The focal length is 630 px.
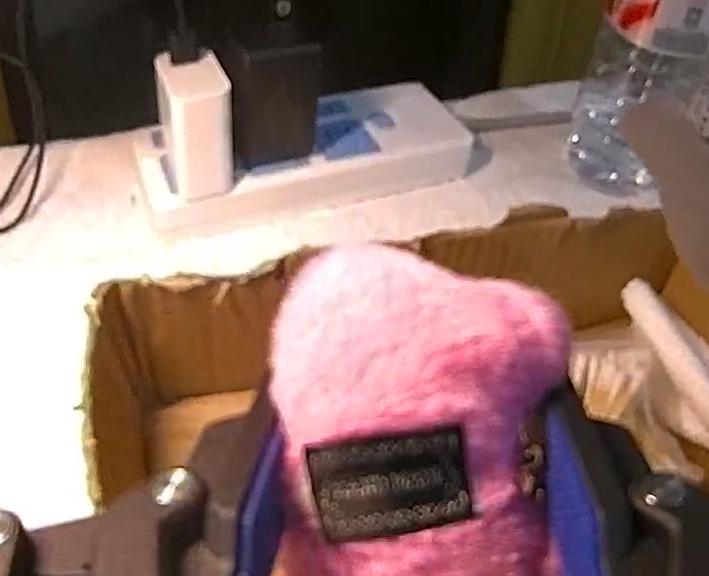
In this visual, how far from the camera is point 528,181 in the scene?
377 mm

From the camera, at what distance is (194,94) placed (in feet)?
0.847

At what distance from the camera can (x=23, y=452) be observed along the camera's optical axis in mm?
218

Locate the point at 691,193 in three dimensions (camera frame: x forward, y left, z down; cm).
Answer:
(13.5, -8.1, -2.1)

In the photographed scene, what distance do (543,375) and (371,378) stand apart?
30 mm

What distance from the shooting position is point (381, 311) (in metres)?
0.102

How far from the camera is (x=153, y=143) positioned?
321 millimetres

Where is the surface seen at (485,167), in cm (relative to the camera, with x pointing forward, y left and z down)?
(38.1, -8.2, -7.4)

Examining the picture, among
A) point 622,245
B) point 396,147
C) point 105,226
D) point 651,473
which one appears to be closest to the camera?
point 651,473

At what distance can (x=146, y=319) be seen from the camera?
207 millimetres

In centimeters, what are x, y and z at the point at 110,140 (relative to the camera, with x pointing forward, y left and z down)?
(35.0, 14.8, -8.4)

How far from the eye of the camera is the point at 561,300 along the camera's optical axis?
0.881 feet

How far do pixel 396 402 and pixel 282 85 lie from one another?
225 mm

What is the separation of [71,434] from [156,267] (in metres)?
0.096

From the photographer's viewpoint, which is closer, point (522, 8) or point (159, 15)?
point (159, 15)

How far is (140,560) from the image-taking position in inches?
2.76

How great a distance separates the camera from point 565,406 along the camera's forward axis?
10.0 cm

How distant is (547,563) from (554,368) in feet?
0.113

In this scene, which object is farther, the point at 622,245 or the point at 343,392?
the point at 622,245

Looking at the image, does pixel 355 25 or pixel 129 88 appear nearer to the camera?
pixel 129 88

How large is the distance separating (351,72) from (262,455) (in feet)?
2.965

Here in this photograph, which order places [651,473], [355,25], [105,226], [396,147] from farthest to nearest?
1. [355,25]
2. [396,147]
3. [105,226]
4. [651,473]

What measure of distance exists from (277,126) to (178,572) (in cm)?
25.4
